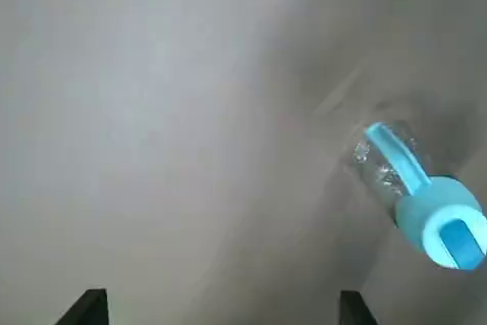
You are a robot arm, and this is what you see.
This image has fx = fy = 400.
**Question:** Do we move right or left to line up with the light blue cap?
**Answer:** right

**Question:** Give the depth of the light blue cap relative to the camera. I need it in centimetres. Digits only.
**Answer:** 31.4

